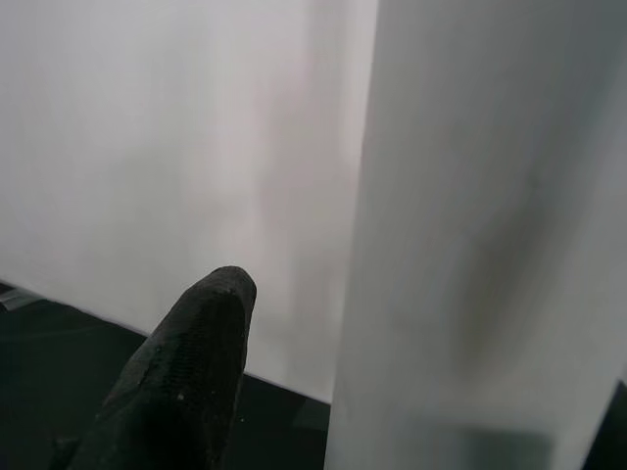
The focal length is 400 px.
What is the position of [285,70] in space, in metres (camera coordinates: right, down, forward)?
(-0.024, -0.125, 0.307)

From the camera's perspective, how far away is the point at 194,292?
3.34 inches

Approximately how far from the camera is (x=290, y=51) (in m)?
0.300

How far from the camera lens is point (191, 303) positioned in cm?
8.1

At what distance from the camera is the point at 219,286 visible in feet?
0.285

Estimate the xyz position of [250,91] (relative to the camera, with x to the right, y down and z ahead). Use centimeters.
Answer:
(-5.4, -11.5, 32.5)

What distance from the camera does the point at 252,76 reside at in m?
0.320

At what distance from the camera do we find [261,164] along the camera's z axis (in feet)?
1.137

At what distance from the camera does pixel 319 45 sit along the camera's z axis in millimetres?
289

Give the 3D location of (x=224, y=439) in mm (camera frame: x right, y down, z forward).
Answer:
(-16, 35, 68)

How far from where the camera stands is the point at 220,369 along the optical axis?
0.071 meters

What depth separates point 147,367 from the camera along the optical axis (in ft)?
0.211
